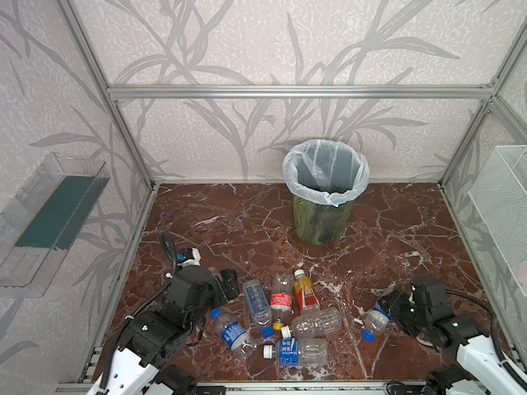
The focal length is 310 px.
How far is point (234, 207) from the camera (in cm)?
116.5
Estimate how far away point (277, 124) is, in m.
1.088
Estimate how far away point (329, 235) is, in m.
1.016
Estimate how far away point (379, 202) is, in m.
1.185
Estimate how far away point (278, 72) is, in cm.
94.9
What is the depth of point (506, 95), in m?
0.951
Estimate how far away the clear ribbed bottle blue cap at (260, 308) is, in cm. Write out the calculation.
Edges: (251, 278), (269, 338)
Actual span: about 17.4 cm
Span in the image = sqrt((269 - 251)^2 + (338 - 278)^2) = 63 px
Distance = focal length * actual span / span in the image = 310 * 17.4 / 63 = 85.6 cm
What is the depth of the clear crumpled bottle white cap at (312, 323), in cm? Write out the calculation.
Edges: (281, 328), (342, 318)
Actual span: about 16.8 cm
Span in the image = sqrt((342 - 281)^2 + (328 - 318)^2) = 62 px
Distance = focal length * actual span / span in the image = 310 * 16.8 / 62 = 84.0 cm
